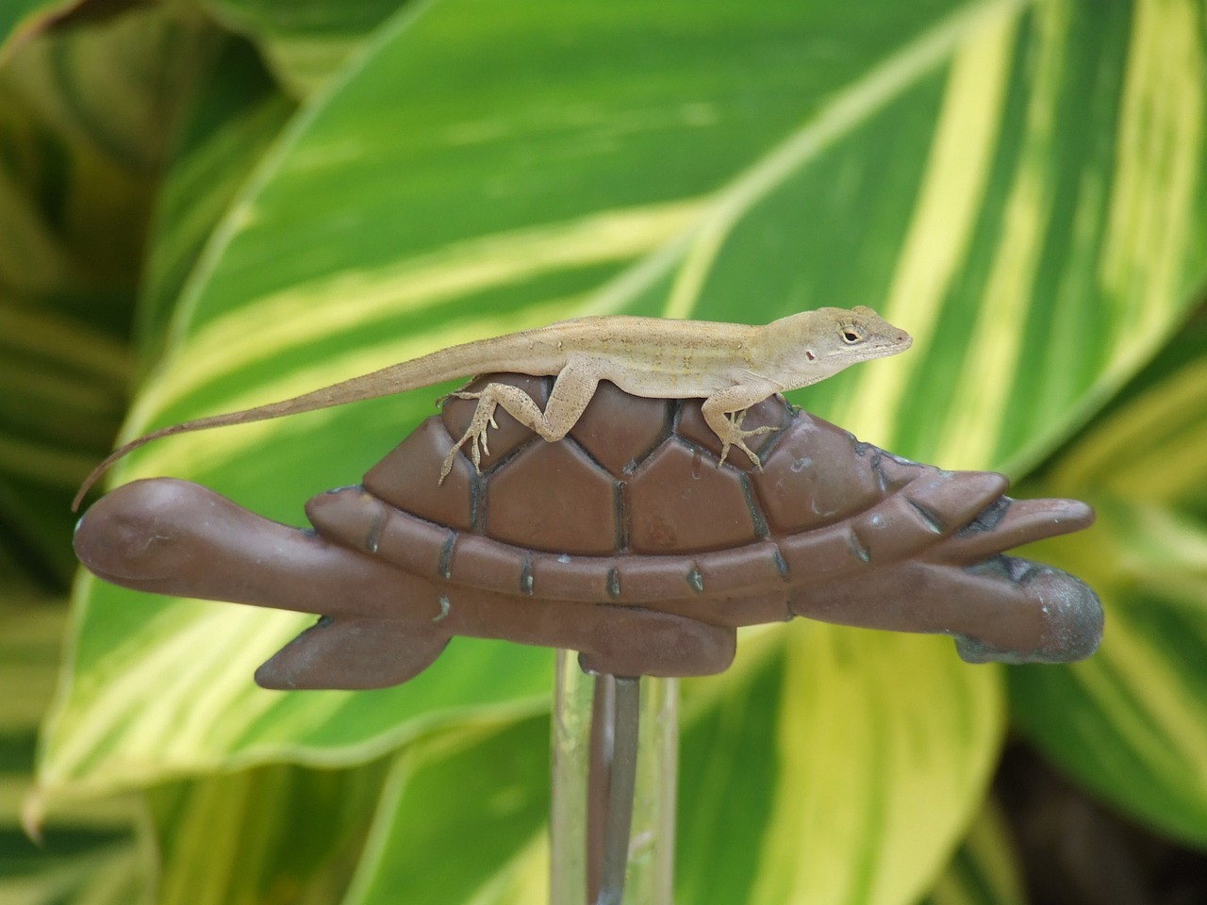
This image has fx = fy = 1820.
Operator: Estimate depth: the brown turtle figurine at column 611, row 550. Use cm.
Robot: Close to 29 centimeters.
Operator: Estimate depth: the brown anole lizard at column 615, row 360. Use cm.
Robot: Close to 31 centimeters.
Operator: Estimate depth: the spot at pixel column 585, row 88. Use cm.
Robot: Close to 40 centimeters.
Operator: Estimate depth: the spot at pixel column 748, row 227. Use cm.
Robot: Close to 40 centimeters.
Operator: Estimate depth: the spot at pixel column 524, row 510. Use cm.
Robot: Close to 29 centimeters.
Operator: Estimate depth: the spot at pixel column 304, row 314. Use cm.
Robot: Close to 39 centimeters.
